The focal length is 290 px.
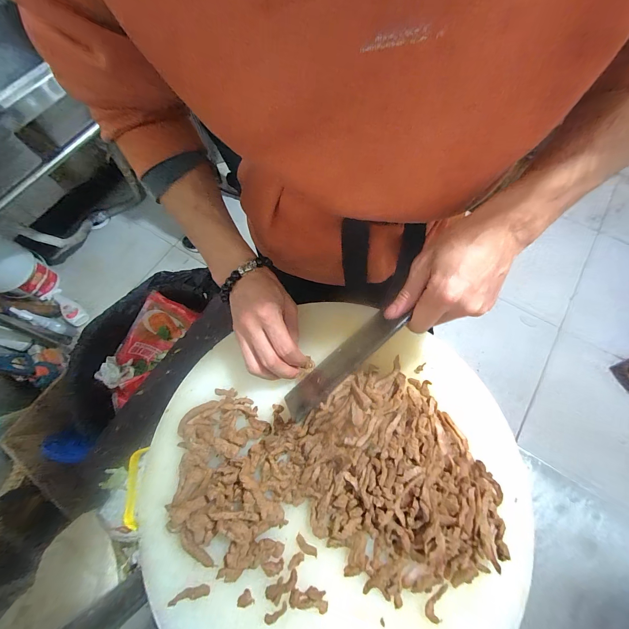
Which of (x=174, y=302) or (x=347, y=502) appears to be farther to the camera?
(x=174, y=302)

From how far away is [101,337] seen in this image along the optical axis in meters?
0.771

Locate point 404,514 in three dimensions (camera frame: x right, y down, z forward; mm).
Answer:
(91, 201, 292)

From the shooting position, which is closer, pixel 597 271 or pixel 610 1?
pixel 610 1

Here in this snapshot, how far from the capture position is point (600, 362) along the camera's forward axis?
125.9 centimetres

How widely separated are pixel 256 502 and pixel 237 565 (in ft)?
0.187

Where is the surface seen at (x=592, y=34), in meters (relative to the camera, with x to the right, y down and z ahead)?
(0.158, -0.159, 0.164)

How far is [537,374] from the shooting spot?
127.0 centimetres

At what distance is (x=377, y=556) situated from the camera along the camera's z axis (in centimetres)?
29.3

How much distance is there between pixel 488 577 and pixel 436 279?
297 millimetres

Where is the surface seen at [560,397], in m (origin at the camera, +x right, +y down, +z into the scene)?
(1.046, 0.351, 1.228)

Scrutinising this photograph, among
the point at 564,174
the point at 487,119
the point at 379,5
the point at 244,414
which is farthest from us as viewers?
the point at 244,414

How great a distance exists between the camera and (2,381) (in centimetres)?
117.4

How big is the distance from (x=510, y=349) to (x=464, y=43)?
154.8 cm

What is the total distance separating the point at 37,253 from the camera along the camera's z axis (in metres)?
1.331

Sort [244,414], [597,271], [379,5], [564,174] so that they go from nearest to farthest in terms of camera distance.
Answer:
1. [379,5]
2. [564,174]
3. [244,414]
4. [597,271]

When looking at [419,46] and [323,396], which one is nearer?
[419,46]

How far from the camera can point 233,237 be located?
344 mm

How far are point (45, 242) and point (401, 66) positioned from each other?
69.67 inches

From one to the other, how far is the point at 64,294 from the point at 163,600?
157.9cm

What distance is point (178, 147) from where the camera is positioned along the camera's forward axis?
0.316 metres

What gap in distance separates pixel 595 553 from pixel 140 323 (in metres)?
0.966

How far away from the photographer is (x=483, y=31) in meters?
0.158
